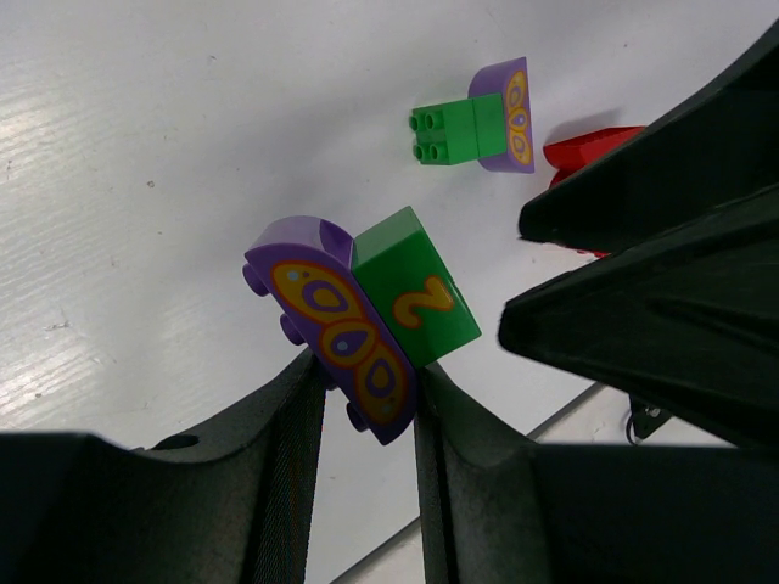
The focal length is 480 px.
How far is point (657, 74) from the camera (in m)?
0.349
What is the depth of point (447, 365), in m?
0.326
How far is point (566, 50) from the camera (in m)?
0.306
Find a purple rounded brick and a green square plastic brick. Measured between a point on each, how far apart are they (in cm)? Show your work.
Purple rounded brick: at (493, 79), depth ≈ 26.3 cm
Green square plastic brick: at (444, 127), depth ≈ 24.6 cm
Gap across the image ≈ 4.4 cm
Depth gap = 26.3 − 24.6 = 1.7 cm
Distance = √(gap across the image² + depth gap²) = √(4.4² + 1.7²) = 4.7 cm
